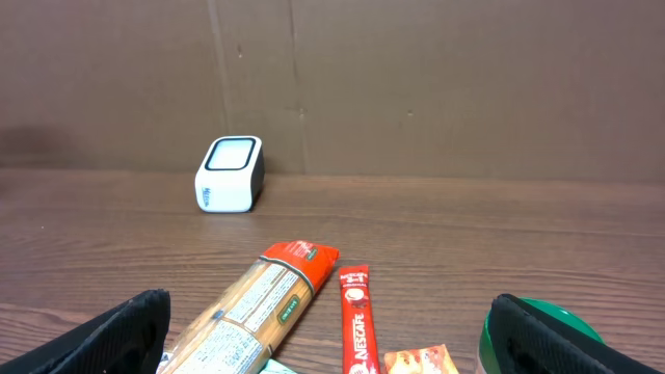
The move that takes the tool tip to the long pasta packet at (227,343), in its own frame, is 81 millimeters to the left, 150 millimeters down and 115 millimeters forward.
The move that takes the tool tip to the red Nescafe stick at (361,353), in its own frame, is 25 millimeters to the right, 171 millimeters down and 124 millimeters forward.
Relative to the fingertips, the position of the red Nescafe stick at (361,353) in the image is lower.
